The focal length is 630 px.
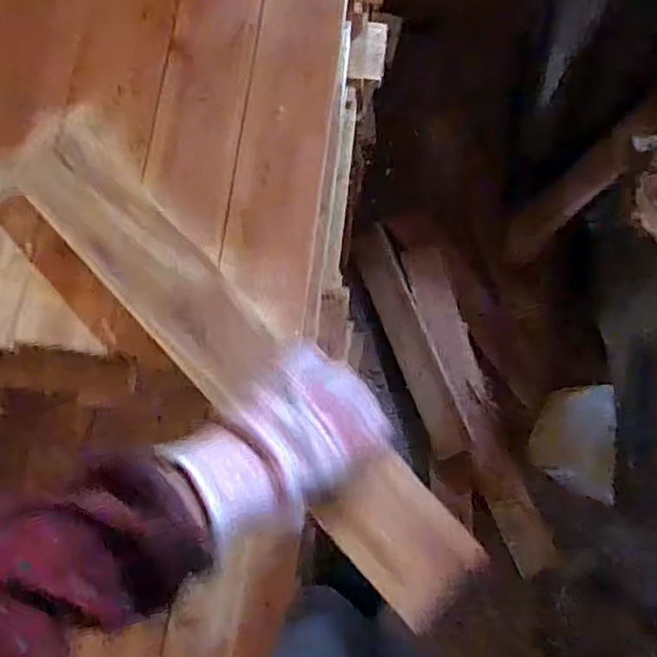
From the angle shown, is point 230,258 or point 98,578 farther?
point 230,258

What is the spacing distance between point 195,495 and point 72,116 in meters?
0.40

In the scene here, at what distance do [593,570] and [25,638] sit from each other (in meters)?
1.18

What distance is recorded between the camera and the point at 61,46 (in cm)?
62.3

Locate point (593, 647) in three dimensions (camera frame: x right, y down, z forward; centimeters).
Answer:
(51.8, 62.1, 119.0)

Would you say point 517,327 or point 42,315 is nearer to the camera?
point 42,315

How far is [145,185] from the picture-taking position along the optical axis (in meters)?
0.58

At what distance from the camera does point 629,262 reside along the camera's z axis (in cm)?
90.5

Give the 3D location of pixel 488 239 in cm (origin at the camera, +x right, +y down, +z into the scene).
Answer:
(34.3, -19.0, 131.7)

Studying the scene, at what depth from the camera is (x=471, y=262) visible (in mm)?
1380

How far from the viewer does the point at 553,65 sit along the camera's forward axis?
3.442 ft

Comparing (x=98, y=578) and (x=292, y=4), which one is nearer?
(x=98, y=578)

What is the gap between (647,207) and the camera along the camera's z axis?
1.721 ft

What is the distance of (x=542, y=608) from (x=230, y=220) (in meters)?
1.06

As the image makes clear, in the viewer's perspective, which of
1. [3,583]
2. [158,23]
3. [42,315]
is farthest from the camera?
[158,23]

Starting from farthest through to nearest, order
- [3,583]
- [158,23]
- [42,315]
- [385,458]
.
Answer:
[158,23] → [42,315] → [385,458] → [3,583]

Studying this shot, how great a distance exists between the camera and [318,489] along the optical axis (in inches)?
17.79

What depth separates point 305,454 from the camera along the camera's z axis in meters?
0.45

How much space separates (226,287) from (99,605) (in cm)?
26.8

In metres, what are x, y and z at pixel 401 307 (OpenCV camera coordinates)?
(0.155, -0.045, 1.323)

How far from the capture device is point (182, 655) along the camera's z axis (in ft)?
2.82

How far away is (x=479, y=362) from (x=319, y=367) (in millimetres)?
852

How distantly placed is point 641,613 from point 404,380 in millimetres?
638
